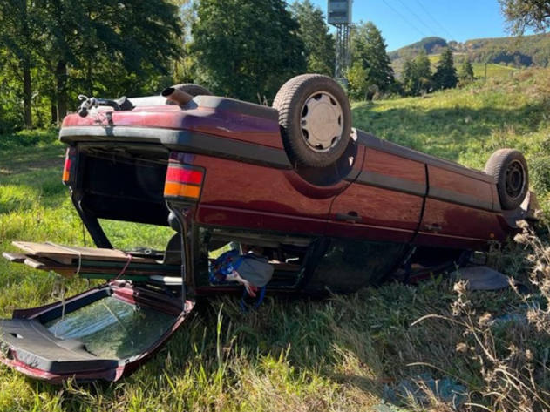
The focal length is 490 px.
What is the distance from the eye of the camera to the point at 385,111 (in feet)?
78.8

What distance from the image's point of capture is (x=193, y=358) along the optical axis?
9.88 ft

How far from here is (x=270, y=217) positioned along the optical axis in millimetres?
3100

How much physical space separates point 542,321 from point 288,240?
5.39 feet

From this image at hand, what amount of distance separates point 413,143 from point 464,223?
1019 cm

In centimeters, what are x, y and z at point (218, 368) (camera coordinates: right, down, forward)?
(-34, 97, 290)

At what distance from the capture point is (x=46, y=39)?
2417cm

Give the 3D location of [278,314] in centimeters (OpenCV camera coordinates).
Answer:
(3, 80, 359)

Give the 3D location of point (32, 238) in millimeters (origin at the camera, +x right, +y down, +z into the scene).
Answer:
(-2884, 384, 5781)

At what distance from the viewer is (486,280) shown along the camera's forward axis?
13.8ft

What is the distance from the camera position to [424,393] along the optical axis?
2.52 metres

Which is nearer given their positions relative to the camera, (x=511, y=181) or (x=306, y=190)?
(x=306, y=190)

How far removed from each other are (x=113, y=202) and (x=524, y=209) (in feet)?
13.3

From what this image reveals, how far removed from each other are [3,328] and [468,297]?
317 centimetres

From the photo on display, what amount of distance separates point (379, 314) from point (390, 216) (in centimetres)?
75

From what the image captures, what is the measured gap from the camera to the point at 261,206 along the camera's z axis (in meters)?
3.03

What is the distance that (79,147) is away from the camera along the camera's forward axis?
3582 mm

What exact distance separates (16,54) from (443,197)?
2485 centimetres

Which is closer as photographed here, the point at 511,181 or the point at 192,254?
the point at 192,254

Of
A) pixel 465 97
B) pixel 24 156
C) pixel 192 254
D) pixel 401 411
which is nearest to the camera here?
pixel 401 411

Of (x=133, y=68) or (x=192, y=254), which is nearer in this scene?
(x=192, y=254)

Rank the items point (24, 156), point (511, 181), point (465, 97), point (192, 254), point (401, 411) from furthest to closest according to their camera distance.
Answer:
1. point (465, 97)
2. point (24, 156)
3. point (511, 181)
4. point (192, 254)
5. point (401, 411)

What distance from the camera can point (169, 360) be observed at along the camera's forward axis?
2912 millimetres
